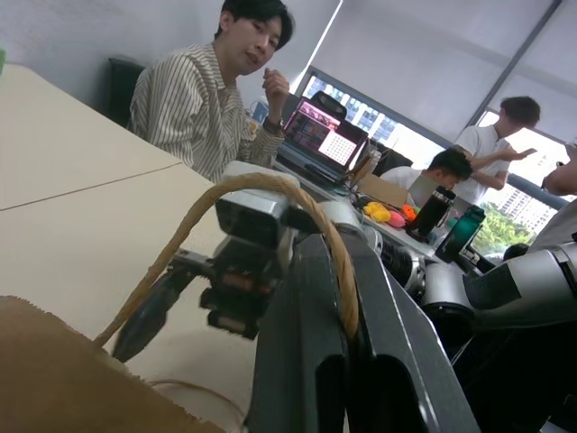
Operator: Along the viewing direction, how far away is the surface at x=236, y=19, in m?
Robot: around 0.993 m
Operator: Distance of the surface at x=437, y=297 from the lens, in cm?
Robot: around 35.7 cm
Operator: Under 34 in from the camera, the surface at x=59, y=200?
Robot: yes
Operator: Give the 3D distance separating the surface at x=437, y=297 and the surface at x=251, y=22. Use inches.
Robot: around 36.5 in
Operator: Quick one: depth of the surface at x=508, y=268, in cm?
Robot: around 34.9 cm
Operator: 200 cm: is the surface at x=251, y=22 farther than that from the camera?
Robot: no
